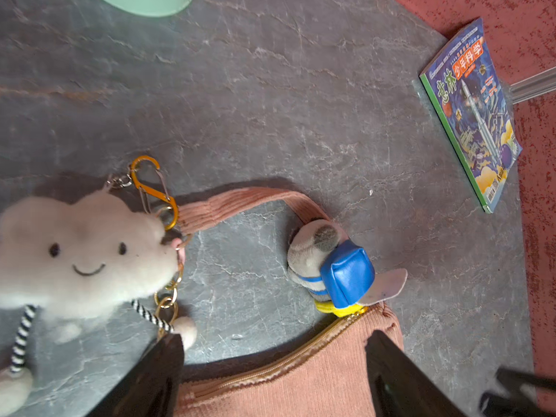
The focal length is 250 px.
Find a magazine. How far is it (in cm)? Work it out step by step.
Location: (460, 78)
Endpoints: (448, 41), (500, 194)
Apparent size = √((500 − 448)² + (194 − 41)²) = 162 px
Real size ≈ 26.9 cm
Distance = focal length × real size / apparent size = 250 × 26.9 / 162 = 41.5 cm
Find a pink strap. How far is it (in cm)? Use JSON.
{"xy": [201, 215], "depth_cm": 19.7}
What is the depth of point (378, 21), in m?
0.34
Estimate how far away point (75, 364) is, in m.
0.16
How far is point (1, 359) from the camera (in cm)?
14.3
